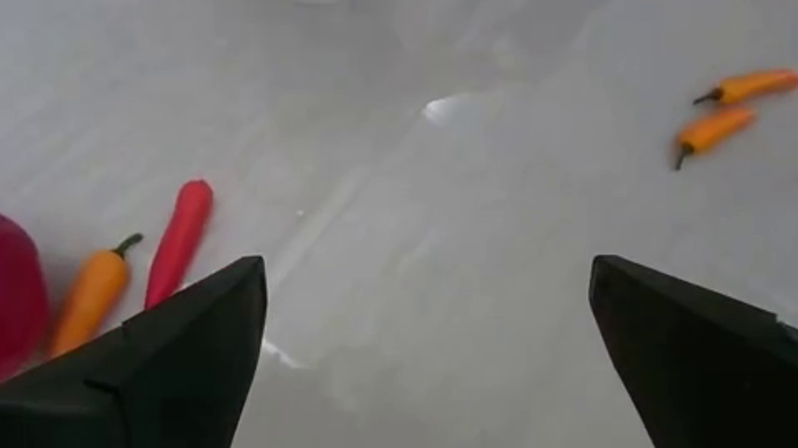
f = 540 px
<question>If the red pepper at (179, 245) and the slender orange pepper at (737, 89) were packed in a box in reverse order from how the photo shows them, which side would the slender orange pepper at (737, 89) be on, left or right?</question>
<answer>Left.</answer>
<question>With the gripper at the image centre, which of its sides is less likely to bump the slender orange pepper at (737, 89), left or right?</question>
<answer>Left.</answer>
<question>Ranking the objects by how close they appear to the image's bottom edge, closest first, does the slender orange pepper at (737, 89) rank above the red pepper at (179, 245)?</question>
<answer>No.</answer>
